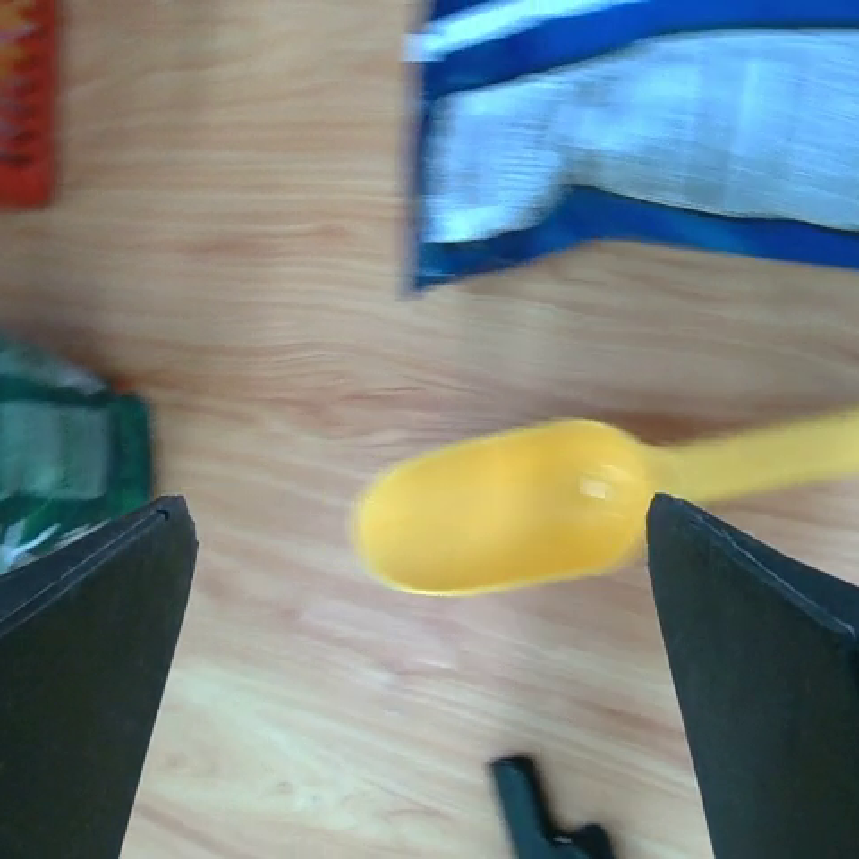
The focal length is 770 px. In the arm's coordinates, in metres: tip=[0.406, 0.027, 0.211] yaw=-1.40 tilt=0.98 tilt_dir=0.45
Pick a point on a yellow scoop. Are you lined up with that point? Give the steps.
Yellow scoop: at (512, 510)
Going straight down, the gripper lands at: (567, 488)
Gap right in the image ≈ -0.022 m
Gap up in the image ≈ -0.009 m
Image right, in the arm's axes = (cos(yaw), sin(yaw)) = (cos(-1.40), sin(-1.40)) = (0.170, -0.985)
Image up, in the arm's axes = (-sin(yaw), cos(yaw)) = (0.985, 0.170)
Move = gap right * image right + gap up * image up = -0.022 * (0.170, -0.985) + (-0.009) * (0.985, 0.170) = (-0.013, 0.020) m
New position = tip + move = (0.406, 0.027) + (-0.013, 0.020) = (0.393, 0.047) m
Distance to move = sqrt((-0.013)^2 + 0.020^2) = 0.024 m
Lined up (within 0.02 m)? 0.024 >= 0.02, so no
